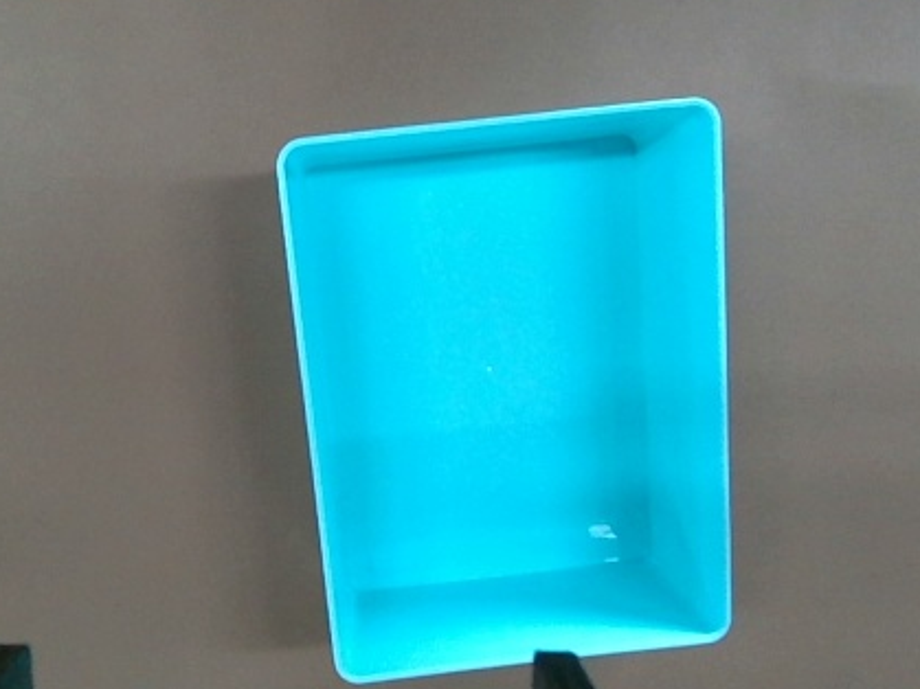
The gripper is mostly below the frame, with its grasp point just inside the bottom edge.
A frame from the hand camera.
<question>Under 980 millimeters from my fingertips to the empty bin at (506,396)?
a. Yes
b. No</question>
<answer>a</answer>
